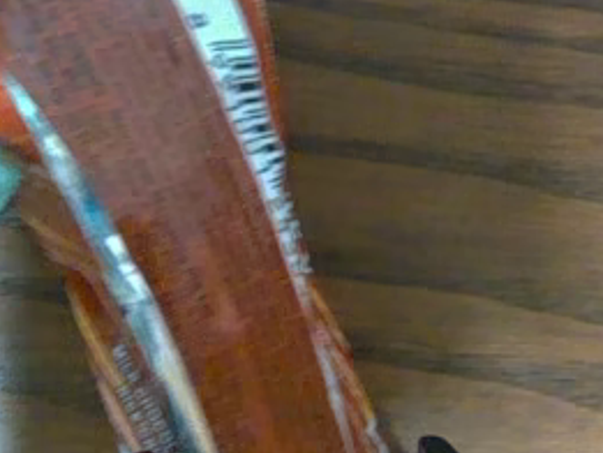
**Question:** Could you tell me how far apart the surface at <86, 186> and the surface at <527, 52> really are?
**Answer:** 7.0 centimeters.

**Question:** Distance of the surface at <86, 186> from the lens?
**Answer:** 7.6 centimeters.

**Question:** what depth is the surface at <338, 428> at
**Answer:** 8.5 centimeters.

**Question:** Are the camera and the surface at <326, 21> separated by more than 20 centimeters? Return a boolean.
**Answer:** False

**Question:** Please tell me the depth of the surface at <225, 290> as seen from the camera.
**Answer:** 8.0 centimeters.

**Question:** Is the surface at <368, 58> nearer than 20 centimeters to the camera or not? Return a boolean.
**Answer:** True

